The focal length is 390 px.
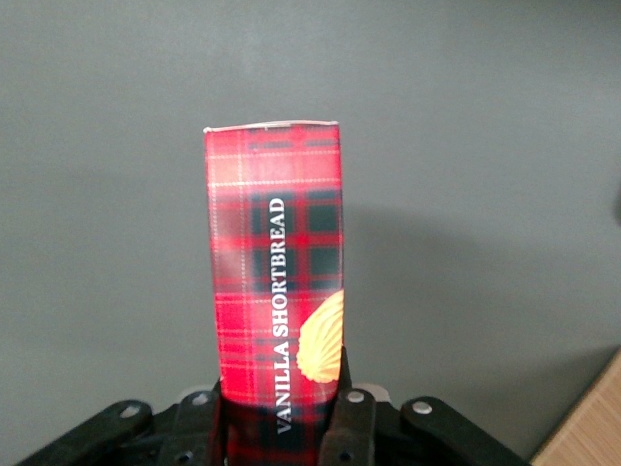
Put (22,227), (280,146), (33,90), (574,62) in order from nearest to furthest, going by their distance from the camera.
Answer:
(280,146), (574,62), (33,90), (22,227)

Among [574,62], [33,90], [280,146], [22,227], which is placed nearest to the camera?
[280,146]

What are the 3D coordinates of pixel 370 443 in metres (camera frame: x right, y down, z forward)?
(0.014, 0.048, 0.088)

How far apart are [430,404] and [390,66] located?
1.372 feet

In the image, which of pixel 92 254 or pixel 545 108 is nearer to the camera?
pixel 545 108

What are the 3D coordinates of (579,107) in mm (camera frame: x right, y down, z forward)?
(311, -145, 444)

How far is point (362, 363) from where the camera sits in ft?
1.798

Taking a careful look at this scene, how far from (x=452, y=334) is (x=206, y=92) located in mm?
448

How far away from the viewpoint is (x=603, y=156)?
1.497 feet

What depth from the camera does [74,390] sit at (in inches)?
23.19

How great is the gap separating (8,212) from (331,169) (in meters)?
0.571

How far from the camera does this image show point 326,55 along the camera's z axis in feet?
1.461

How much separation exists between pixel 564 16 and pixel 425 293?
13.90 inches

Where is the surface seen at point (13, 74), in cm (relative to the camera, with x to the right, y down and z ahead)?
(-35.6, -19.0, 47.0)

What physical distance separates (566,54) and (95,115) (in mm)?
556

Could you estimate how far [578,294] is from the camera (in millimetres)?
503

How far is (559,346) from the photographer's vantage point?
1.721ft

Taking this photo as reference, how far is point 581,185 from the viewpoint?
18.36 inches

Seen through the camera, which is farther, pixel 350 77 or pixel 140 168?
pixel 140 168

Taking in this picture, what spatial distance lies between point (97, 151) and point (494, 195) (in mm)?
499

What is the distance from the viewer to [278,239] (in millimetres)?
120

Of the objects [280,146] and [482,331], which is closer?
[280,146]

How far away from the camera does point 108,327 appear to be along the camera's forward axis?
1.824 feet
